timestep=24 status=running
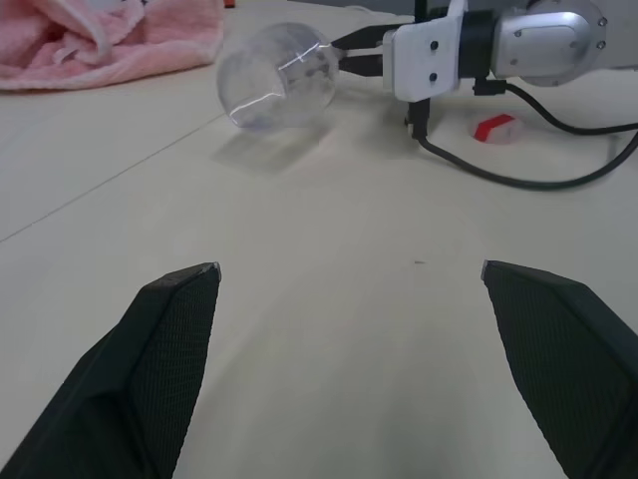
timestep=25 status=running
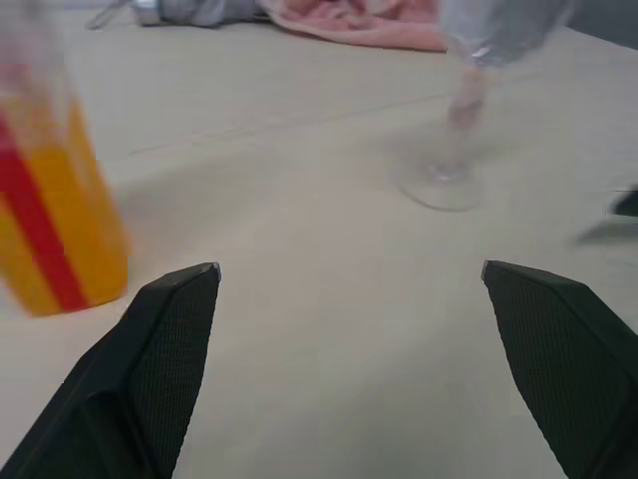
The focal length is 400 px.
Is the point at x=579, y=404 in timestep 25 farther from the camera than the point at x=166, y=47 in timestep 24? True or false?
false

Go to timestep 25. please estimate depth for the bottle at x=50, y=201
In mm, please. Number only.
145

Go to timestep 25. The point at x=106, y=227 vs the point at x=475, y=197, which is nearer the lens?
point at x=106, y=227

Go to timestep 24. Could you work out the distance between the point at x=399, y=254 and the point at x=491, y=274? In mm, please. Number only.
125

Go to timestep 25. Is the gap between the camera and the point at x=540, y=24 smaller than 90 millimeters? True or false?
false

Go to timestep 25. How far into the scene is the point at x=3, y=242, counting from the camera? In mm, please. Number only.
149

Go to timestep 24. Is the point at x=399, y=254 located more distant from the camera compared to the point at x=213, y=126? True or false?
false

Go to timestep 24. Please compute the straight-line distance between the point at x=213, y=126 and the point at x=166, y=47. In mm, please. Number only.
176

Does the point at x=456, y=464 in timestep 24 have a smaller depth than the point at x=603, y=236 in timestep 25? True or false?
true

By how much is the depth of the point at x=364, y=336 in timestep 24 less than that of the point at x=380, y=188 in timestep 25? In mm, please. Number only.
93

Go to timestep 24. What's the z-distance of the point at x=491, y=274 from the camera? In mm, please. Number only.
102

